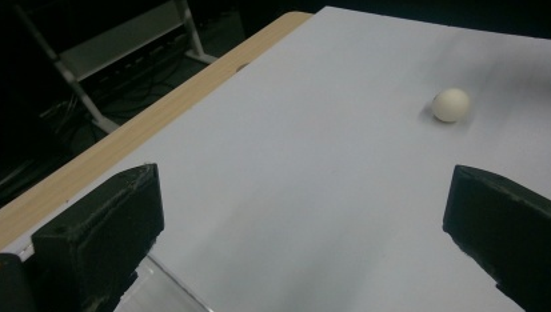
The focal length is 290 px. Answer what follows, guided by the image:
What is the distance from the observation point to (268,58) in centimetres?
51.4

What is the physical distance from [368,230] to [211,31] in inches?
91.05

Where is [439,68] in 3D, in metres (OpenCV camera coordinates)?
(0.248, -0.132, 0.432)

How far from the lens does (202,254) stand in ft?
0.937

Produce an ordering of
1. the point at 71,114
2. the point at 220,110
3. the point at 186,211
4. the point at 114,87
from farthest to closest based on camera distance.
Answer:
the point at 114,87 > the point at 71,114 > the point at 220,110 > the point at 186,211

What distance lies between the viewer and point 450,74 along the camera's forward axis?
0.421m

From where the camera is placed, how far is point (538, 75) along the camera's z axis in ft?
1.294

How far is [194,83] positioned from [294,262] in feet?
1.262

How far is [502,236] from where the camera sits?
6.4 cm

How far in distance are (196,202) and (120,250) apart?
0.878 feet

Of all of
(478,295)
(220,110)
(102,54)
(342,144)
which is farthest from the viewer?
(102,54)

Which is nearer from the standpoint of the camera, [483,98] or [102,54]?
[483,98]

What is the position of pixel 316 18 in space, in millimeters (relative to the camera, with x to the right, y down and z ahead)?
(86, -286, 595)

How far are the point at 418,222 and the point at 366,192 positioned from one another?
0.186ft

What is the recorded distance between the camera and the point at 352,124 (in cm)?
37.7

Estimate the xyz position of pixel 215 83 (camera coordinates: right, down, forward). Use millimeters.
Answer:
(-108, -131, 520)

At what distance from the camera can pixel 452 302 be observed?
0.752ft

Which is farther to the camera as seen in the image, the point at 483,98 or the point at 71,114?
the point at 71,114

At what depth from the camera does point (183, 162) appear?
1.219 ft

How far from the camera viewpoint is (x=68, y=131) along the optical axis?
1.597 meters

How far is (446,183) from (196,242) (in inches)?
10.47

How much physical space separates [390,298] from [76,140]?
5.735ft

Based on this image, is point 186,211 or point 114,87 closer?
point 186,211
